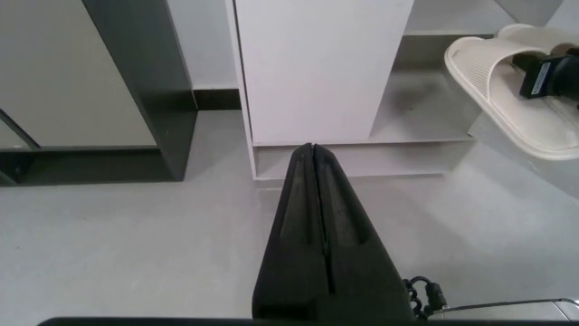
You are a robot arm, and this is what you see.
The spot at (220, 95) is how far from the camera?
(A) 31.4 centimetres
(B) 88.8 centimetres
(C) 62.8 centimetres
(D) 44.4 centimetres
B
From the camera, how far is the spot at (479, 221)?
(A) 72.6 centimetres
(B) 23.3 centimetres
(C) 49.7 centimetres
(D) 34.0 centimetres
A
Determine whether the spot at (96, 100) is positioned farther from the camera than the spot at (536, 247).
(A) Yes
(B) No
B
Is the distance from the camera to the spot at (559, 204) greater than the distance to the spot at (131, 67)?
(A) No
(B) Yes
B
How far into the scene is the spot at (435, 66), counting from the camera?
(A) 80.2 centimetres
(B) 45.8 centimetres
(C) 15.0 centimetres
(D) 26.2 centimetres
A
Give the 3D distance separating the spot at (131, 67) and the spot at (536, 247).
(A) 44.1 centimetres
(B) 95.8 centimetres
B
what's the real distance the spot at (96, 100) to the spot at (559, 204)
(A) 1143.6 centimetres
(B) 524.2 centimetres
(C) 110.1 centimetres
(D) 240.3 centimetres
C
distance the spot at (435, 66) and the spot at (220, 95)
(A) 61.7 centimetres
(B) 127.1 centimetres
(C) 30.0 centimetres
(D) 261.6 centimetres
A
